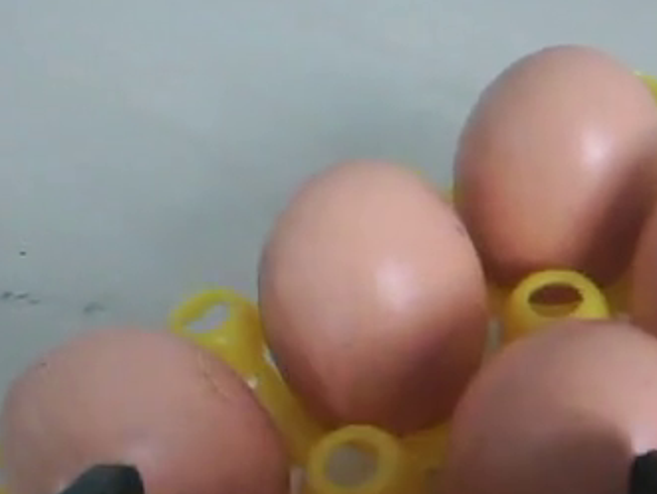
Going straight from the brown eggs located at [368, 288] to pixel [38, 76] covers 9 inches.
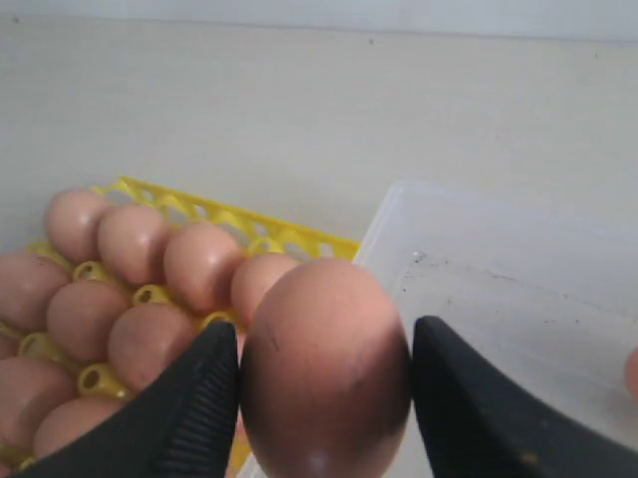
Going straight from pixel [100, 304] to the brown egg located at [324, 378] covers 8 inches.
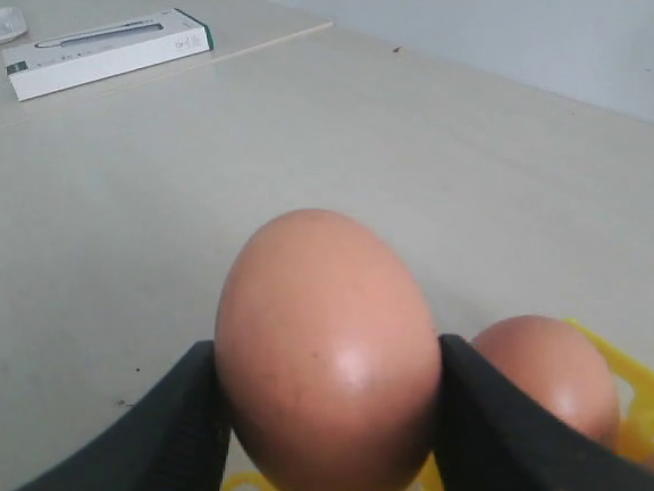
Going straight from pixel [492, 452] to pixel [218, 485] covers 2 inches.
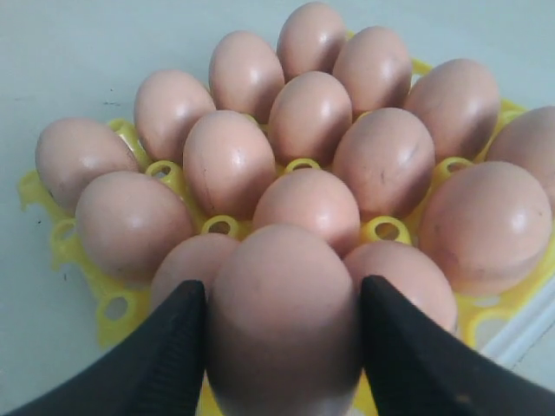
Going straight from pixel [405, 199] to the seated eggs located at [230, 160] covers 3 inches.
